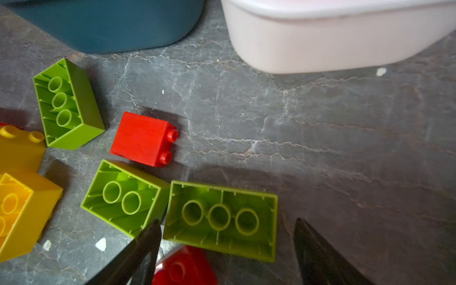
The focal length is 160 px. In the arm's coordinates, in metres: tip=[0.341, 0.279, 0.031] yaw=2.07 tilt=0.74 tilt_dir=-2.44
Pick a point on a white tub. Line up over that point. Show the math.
White tub: at (288, 36)
Going straight down, the gripper lands at: (223, 229)
Offset right in the image ≈ 0.039 m
Offset up in the image ≈ 0.091 m
Image right, in the arm's axes = (cos(yaw), sin(yaw)) = (cos(2.07), sin(2.07)) = (-0.479, 0.878)
Image up, in the arm's axes = (-sin(yaw), cos(yaw)) = (-0.878, -0.479)
Move = offset right * image right + offset up * image up = 0.039 * (-0.479, 0.878) + 0.091 * (-0.878, -0.479) = (-0.099, -0.009) m
Goal = tip + move = (0.341, 0.279) + (-0.099, -0.009) = (0.242, 0.270) m
Distance to move = sqrt((-0.099)^2 + (-0.009)^2) = 0.099 m
Already lined up (within 0.02 m)? 0.099 >= 0.02, so no
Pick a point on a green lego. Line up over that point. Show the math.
Green lego: at (68, 109)
Going straight down, the gripper lands at: (223, 229)
Offset right in the image ≈ -0.126 m
Offset up in the image ≈ 0.079 m
Image right, in the arm's axes = (cos(yaw), sin(yaw)) = (cos(2.07), sin(2.07)) = (-0.479, 0.878)
Image up, in the arm's axes = (-sin(yaw), cos(yaw)) = (-0.878, -0.479)
Move = offset right * image right + offset up * image up = -0.126 * (-0.479, 0.878) + 0.079 * (-0.878, -0.479) = (-0.009, -0.148) m
Goal = tip + move = (0.341, 0.279) + (-0.009, -0.148) = (0.332, 0.131) m
Distance to move = sqrt((-0.009)^2 + (-0.148)^2) = 0.148 m
Already lined up (within 0.02 m)? 0.148 >= 0.02, so no
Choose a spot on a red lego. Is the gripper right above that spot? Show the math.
Red lego: at (146, 135)
Going straight down, the gripper lands at: (223, 229)
Offset right in the image ≈ -0.058 m
Offset up in the image ≈ 0.057 m
Image right, in the arm's axes = (cos(yaw), sin(yaw)) = (cos(2.07), sin(2.07)) = (-0.479, 0.878)
Image up, in the arm's axes = (-sin(yaw), cos(yaw)) = (-0.878, -0.479)
Move = offset right * image right + offset up * image up = -0.058 * (-0.479, 0.878) + 0.057 * (-0.878, -0.479) = (-0.022, -0.078) m
Goal = tip + move = (0.341, 0.279) + (-0.022, -0.078) = (0.319, 0.201) m
Distance to move = sqrt((-0.022)^2 + (-0.078)^2) = 0.081 m
Lined up (within 0.02 m)? 0.081 >= 0.02, so no
